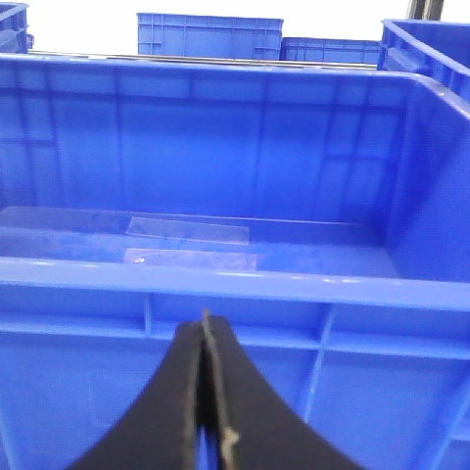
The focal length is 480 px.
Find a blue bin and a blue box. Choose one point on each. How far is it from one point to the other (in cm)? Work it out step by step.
Blue bin: pixel (75, 203), depth ≈ 51.8 cm
Blue box: pixel (164, 34), depth ≈ 142.5 cm
Difference in the image plane ≈ 53.5 cm
Depth difference = 142.5 - 51.8 = 90.7 cm
Distance = √(difference in the image plane² + depth difference²) = √(53.5² + 90.7²) = 105.3 cm
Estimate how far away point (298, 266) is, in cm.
45.6
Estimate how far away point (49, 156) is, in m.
0.490
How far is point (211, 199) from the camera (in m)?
0.508
